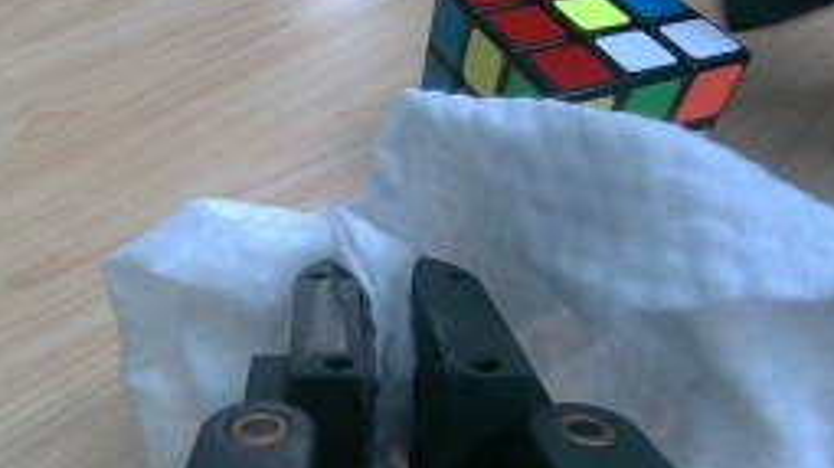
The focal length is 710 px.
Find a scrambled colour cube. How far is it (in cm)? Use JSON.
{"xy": [583, 40], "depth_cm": 16.5}
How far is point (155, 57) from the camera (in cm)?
25.6
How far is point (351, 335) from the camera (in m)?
0.086
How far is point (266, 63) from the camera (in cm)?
25.6
